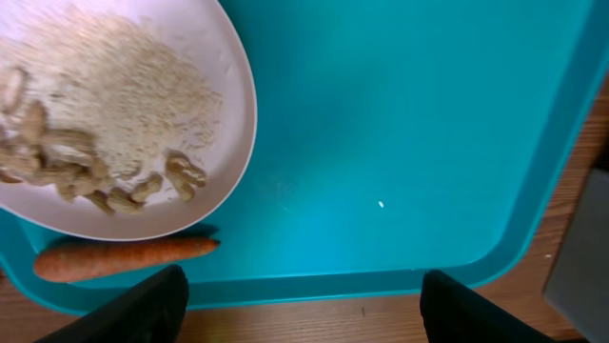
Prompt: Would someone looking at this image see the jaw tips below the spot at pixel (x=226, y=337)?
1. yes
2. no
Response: 2

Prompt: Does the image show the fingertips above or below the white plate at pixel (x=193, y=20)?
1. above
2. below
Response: 2

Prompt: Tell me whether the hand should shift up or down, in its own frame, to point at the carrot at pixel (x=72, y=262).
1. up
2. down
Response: 2

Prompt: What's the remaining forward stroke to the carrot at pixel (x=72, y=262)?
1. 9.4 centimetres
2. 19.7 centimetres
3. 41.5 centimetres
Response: 1

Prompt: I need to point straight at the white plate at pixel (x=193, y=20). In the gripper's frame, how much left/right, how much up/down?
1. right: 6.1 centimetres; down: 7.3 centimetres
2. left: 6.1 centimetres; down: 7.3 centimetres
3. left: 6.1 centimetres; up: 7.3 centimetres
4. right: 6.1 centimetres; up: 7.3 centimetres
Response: 3

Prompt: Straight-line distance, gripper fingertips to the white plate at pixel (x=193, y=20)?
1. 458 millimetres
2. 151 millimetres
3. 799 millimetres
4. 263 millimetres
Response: 2

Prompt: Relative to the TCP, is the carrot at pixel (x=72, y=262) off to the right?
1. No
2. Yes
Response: 1

